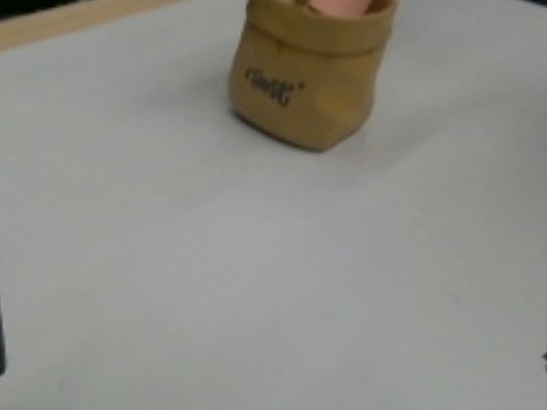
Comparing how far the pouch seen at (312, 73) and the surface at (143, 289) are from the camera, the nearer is the surface at (143, 289).
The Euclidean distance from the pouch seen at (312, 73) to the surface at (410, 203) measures 84 mm.
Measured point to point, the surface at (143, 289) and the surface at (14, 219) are 74 mm apart.
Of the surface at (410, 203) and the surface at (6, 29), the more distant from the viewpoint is the surface at (6, 29).
